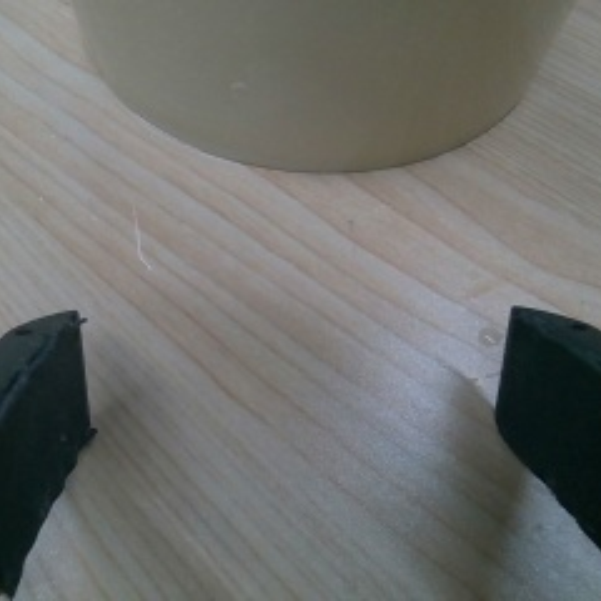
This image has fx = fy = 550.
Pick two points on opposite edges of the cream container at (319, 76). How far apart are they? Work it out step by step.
True size: about 10.6 cm
Opposite edges: (108, 86), (527, 86)
Size in the image = 527 - 108 = 419 px
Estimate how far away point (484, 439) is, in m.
0.100
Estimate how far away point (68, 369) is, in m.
0.082
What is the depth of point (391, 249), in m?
0.121
